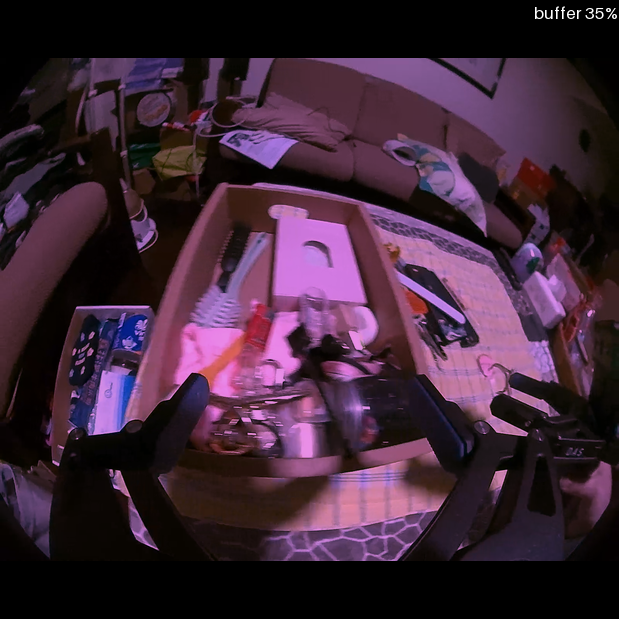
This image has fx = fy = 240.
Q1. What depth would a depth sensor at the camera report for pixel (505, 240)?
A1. 106 cm

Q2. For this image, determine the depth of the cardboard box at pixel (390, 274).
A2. 26 cm

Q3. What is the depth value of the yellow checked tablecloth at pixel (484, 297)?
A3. 45 cm

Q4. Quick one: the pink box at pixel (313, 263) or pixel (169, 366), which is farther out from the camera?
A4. the pink box at pixel (313, 263)

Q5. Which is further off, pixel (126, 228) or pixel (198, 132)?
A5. pixel (198, 132)

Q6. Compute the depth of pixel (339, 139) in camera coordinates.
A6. 92 cm

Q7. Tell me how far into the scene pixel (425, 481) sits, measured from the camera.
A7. 20 cm

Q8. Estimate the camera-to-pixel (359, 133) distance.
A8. 117 cm

